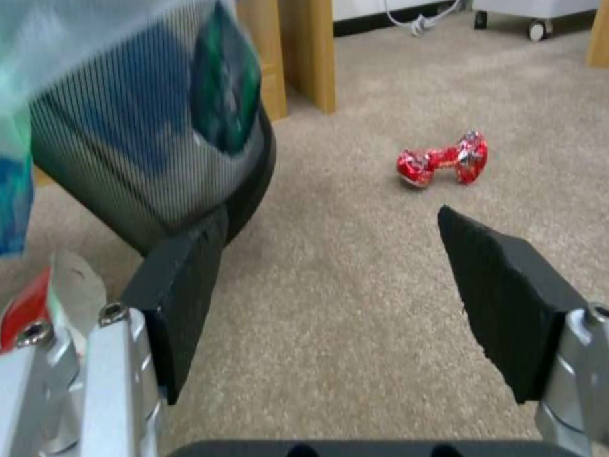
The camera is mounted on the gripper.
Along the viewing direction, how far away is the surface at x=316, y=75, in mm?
747 millimeters.
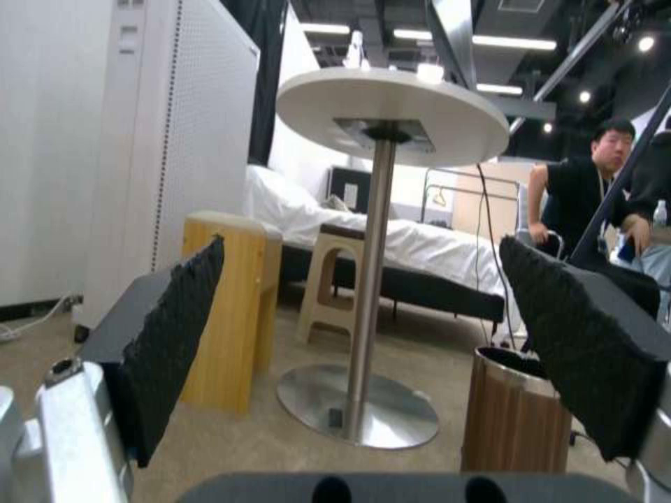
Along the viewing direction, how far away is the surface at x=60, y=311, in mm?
1436 millimeters.
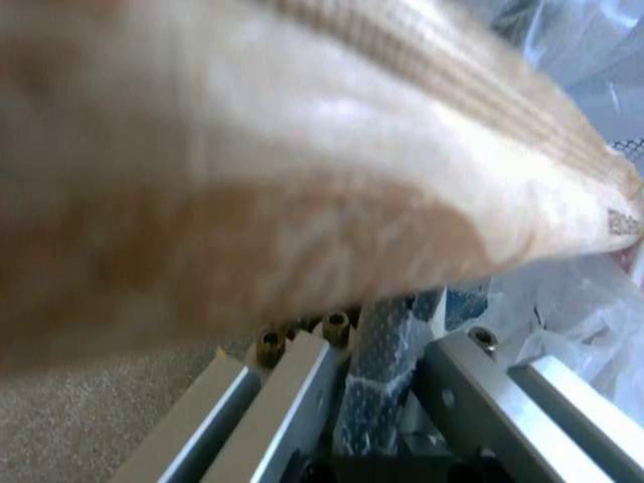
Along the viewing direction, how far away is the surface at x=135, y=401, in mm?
300 millimeters.
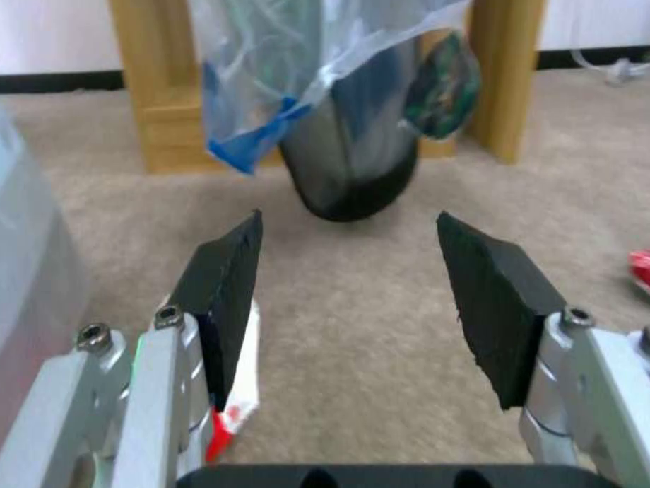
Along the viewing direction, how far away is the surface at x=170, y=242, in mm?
487 millimeters.
